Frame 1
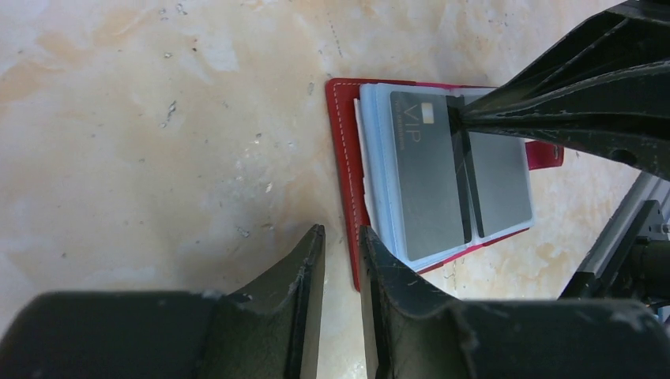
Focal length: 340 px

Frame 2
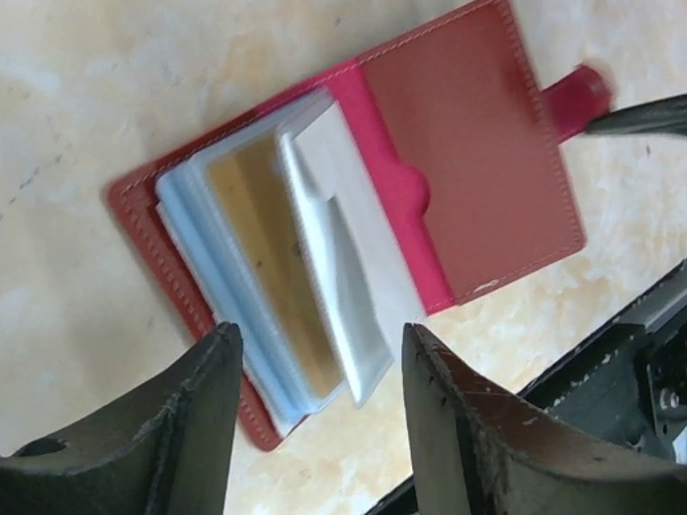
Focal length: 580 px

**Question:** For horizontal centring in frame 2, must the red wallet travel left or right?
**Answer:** Left

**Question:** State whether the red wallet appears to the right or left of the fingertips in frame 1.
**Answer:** Right

